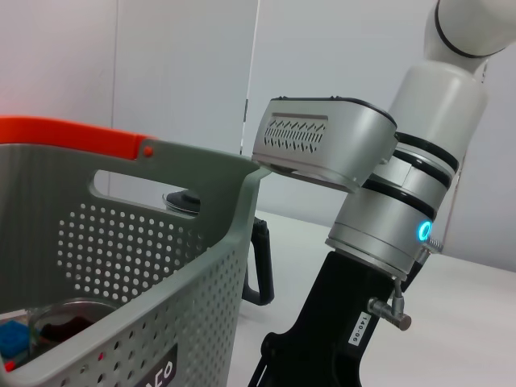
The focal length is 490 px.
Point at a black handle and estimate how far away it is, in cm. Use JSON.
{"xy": [262, 297], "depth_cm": 52.4}
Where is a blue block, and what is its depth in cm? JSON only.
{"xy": [13, 332], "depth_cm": 43.5}
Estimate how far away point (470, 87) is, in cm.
29.8
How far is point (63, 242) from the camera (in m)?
0.466
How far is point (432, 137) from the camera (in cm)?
29.4
